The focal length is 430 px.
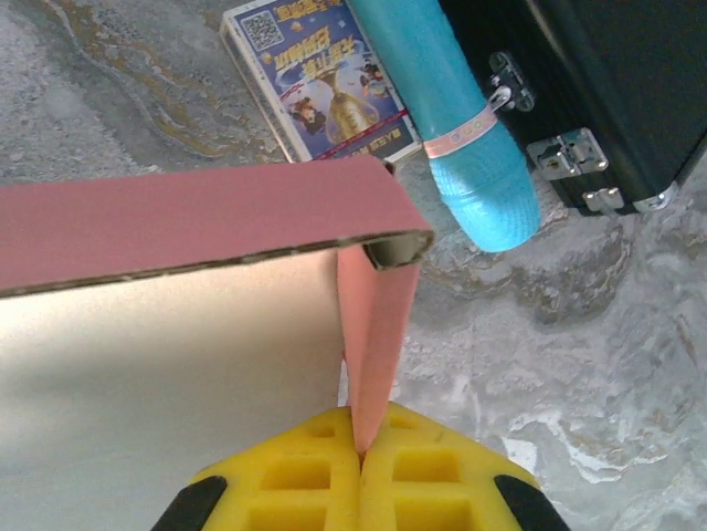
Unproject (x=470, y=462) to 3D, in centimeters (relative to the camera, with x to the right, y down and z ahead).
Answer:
(1.8, 3.1, 6.7)

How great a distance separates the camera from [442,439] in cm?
7.4

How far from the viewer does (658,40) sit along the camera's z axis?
21.5 centimetres

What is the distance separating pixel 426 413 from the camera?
0.24m

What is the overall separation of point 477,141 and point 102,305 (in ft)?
0.56

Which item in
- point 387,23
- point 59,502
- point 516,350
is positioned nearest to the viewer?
point 59,502

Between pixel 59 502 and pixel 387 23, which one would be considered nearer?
pixel 59 502

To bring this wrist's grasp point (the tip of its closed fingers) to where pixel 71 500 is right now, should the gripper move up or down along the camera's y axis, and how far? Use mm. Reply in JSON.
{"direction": "down", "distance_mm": 39}

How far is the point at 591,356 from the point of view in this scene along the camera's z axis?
298 millimetres

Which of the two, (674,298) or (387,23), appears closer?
(387,23)

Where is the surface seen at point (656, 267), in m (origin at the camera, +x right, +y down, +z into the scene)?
(0.231, 0.001, 0.326)

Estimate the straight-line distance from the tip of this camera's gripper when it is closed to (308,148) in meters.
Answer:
0.13

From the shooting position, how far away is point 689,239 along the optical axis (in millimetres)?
343

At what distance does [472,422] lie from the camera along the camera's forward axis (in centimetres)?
25.6

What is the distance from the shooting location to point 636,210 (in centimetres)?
23.7

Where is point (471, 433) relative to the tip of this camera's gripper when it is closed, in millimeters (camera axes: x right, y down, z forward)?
(68, 64, 162)

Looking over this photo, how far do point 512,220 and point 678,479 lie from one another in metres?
0.29

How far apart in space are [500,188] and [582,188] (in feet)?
0.25

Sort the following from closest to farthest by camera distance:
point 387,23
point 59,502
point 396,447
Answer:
point 396,447, point 59,502, point 387,23

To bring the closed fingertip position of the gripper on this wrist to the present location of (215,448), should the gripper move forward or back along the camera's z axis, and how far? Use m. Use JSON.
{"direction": "forward", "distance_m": 0.036}

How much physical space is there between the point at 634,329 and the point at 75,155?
0.36 meters

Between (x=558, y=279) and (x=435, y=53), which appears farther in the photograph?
(x=558, y=279)

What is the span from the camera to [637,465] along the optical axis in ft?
1.06

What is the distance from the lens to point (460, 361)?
0.25 m

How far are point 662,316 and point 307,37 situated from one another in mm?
326

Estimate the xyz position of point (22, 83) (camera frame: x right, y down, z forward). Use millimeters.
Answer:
(-127, -70, 163)

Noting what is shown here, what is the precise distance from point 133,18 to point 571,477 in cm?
36.4
